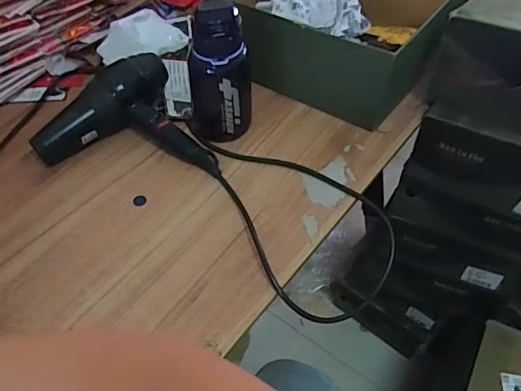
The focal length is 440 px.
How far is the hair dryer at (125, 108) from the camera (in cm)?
68.7
